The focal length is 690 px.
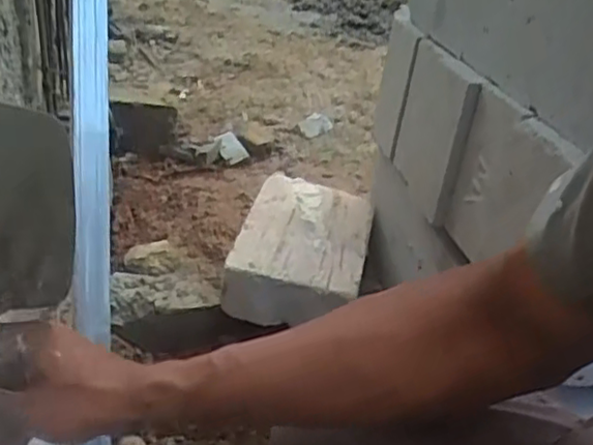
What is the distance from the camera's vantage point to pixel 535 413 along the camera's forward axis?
1.704 ft

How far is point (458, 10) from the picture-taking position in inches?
37.02

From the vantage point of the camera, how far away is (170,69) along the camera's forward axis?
7.907ft

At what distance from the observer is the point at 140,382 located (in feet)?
1.517

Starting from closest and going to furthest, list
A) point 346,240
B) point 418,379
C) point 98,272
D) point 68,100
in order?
point 418,379, point 98,272, point 346,240, point 68,100

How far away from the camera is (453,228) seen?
0.900 m

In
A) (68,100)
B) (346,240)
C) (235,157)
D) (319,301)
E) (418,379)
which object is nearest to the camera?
(418,379)

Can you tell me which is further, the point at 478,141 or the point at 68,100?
the point at 68,100

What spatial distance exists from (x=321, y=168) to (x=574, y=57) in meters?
1.183

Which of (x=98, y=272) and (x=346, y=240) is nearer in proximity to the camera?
(x=98, y=272)

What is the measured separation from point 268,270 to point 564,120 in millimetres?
469

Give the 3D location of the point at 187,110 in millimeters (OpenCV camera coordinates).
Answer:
(-330, -341, 2101)

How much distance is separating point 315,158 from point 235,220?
1.487 feet

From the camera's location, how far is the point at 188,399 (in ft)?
1.536

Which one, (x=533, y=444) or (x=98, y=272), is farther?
(x=98, y=272)

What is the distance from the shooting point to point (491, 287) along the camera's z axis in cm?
45.2

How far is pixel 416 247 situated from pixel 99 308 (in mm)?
538

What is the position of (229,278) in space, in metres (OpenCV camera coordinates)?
(-0.098, 0.082, 1.005)

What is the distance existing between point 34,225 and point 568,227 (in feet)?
1.059

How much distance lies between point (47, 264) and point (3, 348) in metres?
0.069

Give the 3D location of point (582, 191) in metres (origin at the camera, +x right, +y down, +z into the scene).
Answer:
(0.156, -0.017, 0.381)

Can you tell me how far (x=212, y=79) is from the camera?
92.07 inches

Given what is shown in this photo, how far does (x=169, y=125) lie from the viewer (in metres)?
1.795
